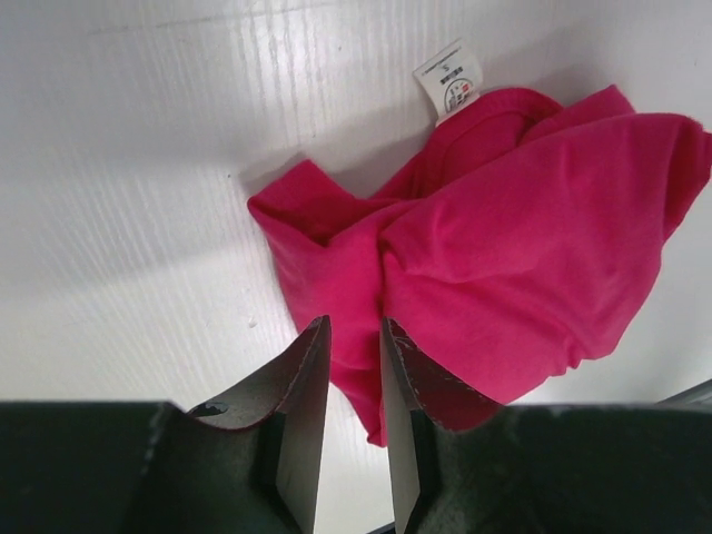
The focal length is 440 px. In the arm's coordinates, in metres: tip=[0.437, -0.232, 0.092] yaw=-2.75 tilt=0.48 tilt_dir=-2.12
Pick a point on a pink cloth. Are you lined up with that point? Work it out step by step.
Pink cloth: at (510, 247)
Going straight down, the gripper lands at: (324, 276)
Gap right in the image ≈ 0.076 m
Gap up in the image ≈ 0.005 m
Image right, in the arm's axes = (cos(yaw), sin(yaw)) = (cos(-2.75), sin(-2.75)) = (-0.924, -0.382)
Image up, in the arm's axes = (-sin(yaw), cos(yaw)) = (0.382, -0.924)
Move = gap right × image right + gap up × image up = 0.076 × (-0.924, -0.382) + 0.005 × (0.382, -0.924) = (-0.068, -0.034) m
Goal = tip + move = (0.437, -0.232) + (-0.068, -0.034) = (0.369, -0.266) m
Distance to move = √((-0.068)² + (-0.034)²) = 0.076 m
Lined up (within 0.02 m)? 0.076 ≥ 0.02, so no
